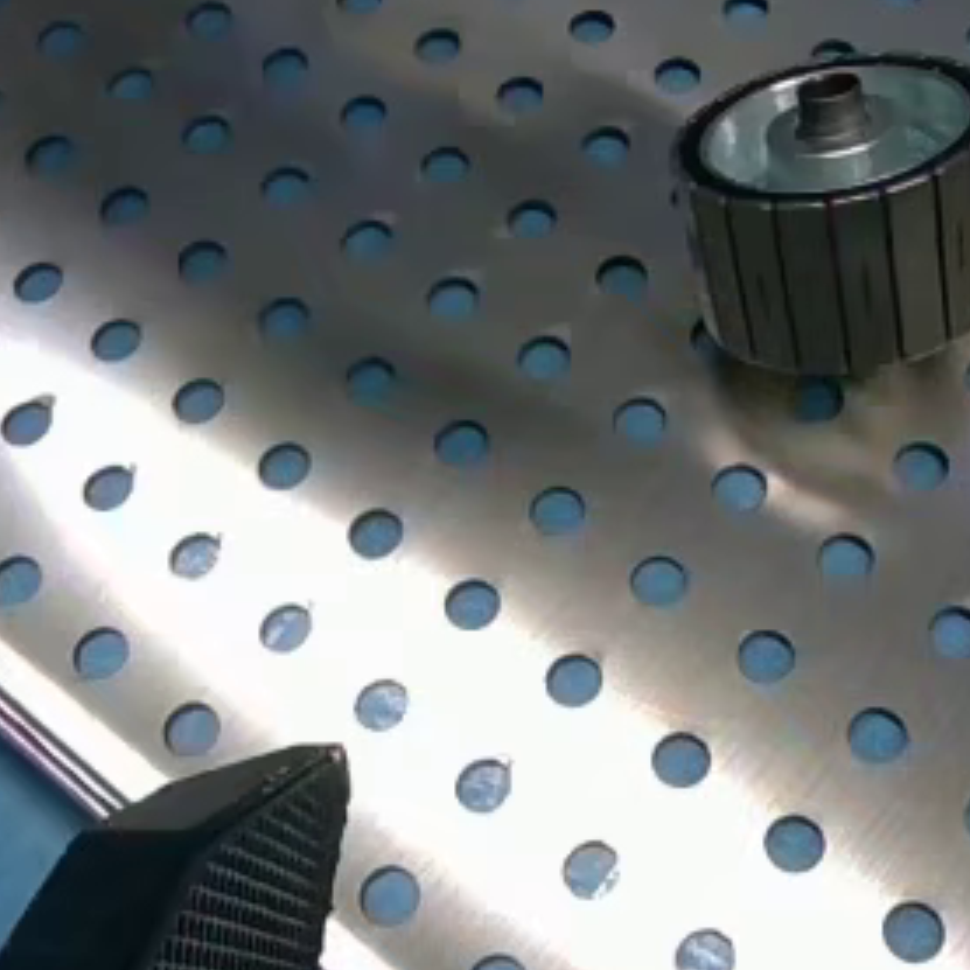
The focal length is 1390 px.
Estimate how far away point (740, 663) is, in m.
0.180
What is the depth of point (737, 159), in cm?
18.3
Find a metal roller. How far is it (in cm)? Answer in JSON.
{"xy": [842, 183], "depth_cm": 17.2}
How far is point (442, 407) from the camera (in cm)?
19.9
